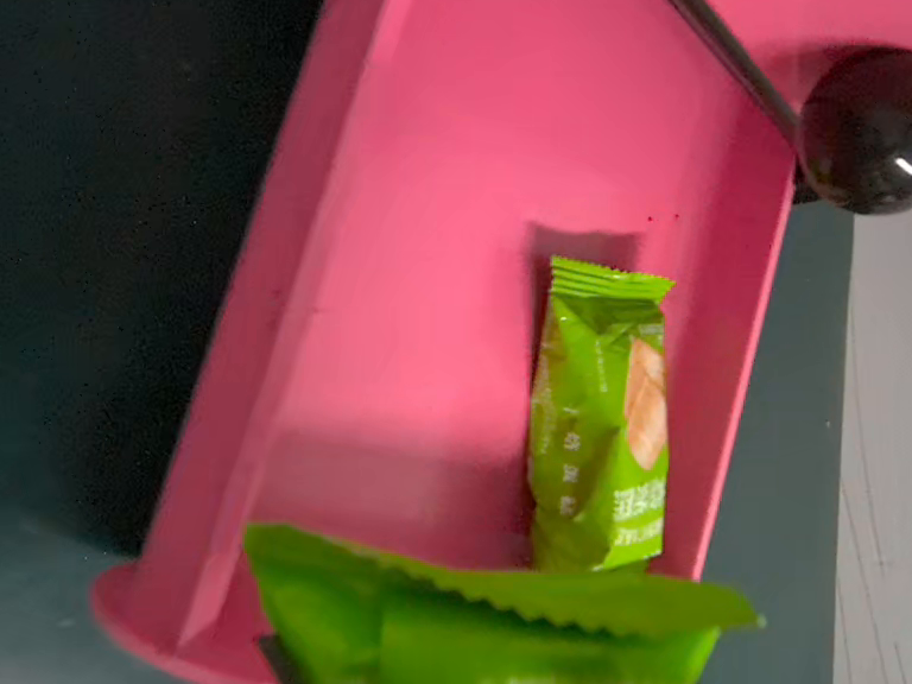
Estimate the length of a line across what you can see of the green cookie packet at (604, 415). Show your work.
Real span ≈ 3.5 cm
Opposite edges: (531, 414), (666, 417)
Apparent span = √((666 - 531)² + (417 - 414)²) = 135 px
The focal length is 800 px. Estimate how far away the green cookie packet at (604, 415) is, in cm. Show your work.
Distance from the camera = focal length × real span / apparent span = 800 × 3.5 / 135 = 20.7 cm
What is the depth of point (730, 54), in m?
0.165
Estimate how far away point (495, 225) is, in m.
0.195
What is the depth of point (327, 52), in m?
0.133
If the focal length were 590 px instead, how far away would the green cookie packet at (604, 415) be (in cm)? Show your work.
Distance from the camera = focal length × real span / apparent span = 590 × 3.5 / 135 = 15.3 cm
